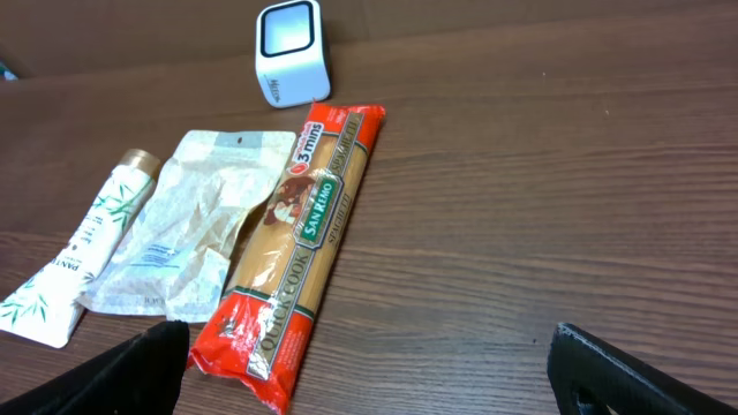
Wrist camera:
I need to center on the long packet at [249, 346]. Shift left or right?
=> Left.
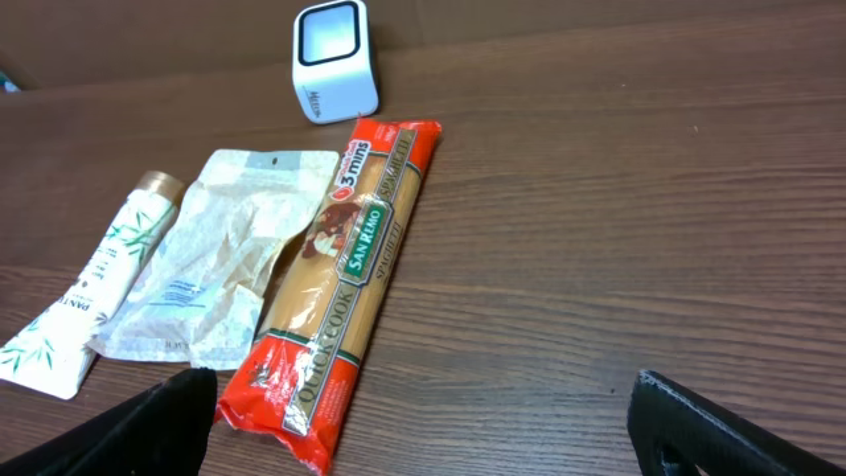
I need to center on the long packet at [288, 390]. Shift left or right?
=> Left.
